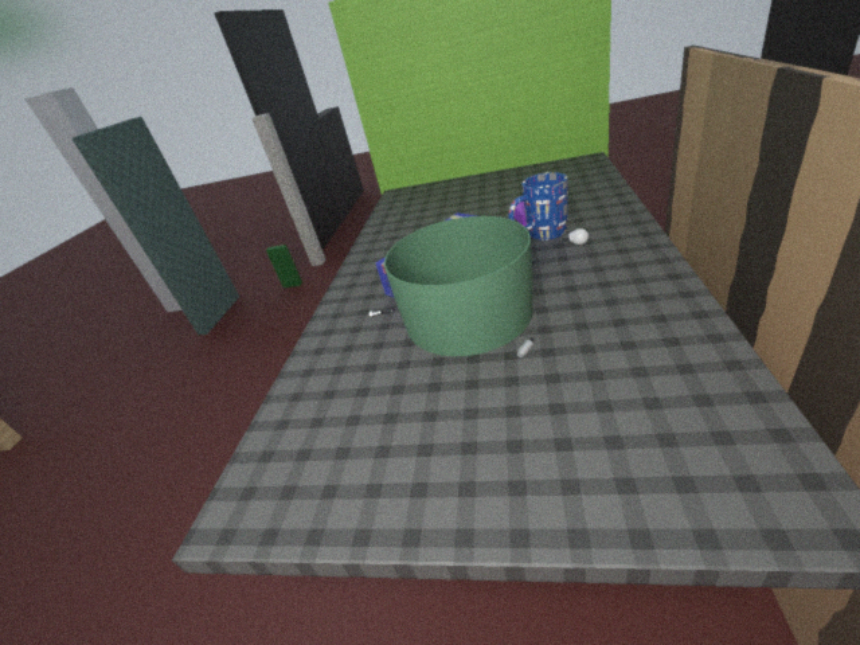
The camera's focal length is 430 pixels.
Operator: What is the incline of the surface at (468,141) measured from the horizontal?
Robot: 90 deg
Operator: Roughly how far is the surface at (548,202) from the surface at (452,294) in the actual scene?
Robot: 35.0cm
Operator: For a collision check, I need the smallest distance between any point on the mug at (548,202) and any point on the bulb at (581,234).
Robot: 2.3cm
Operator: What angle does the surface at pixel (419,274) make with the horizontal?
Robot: 87 deg
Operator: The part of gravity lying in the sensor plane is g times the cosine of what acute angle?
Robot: 34 deg
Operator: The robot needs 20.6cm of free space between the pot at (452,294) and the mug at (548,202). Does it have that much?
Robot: nope
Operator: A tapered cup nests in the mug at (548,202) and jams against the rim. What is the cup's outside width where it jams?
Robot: 7.1cm
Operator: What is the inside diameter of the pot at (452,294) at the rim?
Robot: 19.9cm
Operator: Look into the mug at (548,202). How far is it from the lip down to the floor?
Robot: 9.2cm
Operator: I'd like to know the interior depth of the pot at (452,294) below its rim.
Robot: 11.3cm
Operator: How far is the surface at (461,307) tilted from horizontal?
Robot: 89 deg
